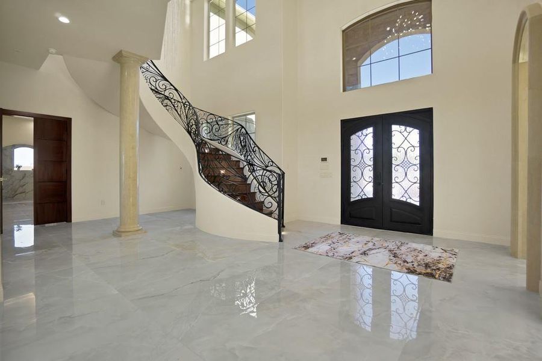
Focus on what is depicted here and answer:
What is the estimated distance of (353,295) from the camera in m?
2.53

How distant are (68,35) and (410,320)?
571 centimetres

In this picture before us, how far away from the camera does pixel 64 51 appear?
466 centimetres

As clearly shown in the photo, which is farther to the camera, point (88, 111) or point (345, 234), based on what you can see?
point (88, 111)

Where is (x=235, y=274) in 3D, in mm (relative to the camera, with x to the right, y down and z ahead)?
(-398, 1058, 3055)

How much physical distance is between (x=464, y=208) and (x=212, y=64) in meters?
7.43

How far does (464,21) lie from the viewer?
474 cm

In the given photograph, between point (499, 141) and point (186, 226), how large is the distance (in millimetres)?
5946

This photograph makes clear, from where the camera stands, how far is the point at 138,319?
6.78ft

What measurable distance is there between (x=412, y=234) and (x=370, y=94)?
9.80 feet

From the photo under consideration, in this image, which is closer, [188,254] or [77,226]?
[188,254]

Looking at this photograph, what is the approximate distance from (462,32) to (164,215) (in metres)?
7.70

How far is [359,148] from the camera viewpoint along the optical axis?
19.5ft

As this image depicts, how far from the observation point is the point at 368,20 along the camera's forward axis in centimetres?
598

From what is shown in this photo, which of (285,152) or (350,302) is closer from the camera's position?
(350,302)

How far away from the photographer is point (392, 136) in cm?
551

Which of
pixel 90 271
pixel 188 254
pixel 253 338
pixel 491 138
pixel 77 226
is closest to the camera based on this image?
pixel 253 338

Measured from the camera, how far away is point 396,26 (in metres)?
5.62

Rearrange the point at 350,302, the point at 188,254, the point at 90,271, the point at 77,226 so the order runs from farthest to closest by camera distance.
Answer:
the point at 77,226 > the point at 188,254 > the point at 90,271 > the point at 350,302

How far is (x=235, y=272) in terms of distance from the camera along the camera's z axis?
3.11 m

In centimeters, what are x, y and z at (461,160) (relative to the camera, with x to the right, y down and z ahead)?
(336, -35, 477)

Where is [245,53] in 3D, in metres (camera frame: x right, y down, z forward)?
(-0.68, -3.38, 7.21)

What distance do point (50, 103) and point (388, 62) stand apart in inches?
294
